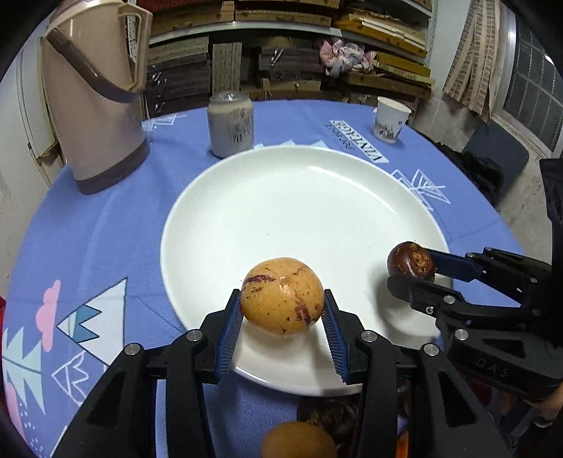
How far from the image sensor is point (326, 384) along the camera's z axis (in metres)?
0.100

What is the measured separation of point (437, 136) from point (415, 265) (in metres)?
1.702

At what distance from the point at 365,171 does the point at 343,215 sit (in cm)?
7.2

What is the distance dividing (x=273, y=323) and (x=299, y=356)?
52mm

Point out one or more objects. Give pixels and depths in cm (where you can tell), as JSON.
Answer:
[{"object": "drink can", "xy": [231, 123], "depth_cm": 24.5}, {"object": "large white plate", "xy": [282, 197], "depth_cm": 22.9}, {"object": "paper cup", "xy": [391, 120], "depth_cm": 33.4}, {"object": "blue patterned tablecloth", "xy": [105, 229], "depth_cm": 19.8}, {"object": "beige thermos", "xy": [93, 95]}]

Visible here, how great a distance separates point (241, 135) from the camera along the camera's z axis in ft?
0.865

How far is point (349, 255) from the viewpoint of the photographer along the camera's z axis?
191 mm

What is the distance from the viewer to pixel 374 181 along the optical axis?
9.33 inches

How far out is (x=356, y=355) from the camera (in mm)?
68

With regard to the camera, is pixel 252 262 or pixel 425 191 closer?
pixel 252 262

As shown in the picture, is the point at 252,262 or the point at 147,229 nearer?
the point at 252,262

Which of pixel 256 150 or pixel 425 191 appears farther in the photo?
pixel 425 191

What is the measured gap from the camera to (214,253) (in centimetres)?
17.7

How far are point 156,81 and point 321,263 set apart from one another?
4.295 ft

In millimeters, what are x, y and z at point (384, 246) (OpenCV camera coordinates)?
(102, 6, 199)

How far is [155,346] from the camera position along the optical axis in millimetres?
131

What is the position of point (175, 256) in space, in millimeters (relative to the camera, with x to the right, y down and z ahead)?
(-80, 12, 147)

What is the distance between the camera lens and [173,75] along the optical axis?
2.671ft
